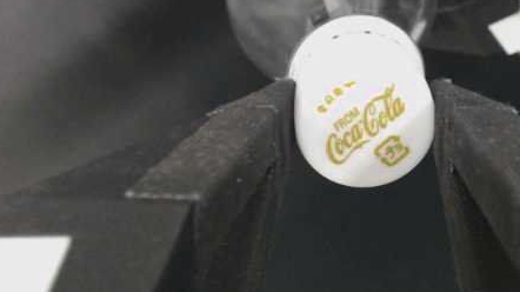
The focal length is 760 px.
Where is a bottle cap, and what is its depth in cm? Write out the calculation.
Location: (364, 113)
Edges: (353, 16), (372, 187)
Size in the image = sqrt((372 - 353)^2 + (187 - 16)^2) = 172 px
Actual size ≈ 3.7 cm
Distance from the camera = focal length * actual size / size in the image = 760 * 3.7 / 172 = 16.3 cm
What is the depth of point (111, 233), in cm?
8.0
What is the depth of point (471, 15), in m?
0.278
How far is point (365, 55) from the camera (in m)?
0.151
